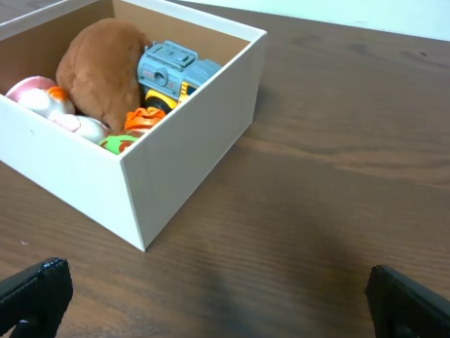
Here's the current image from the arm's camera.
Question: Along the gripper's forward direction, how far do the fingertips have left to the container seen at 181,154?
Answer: About 0.137 meters

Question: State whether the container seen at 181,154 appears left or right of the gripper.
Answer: Left

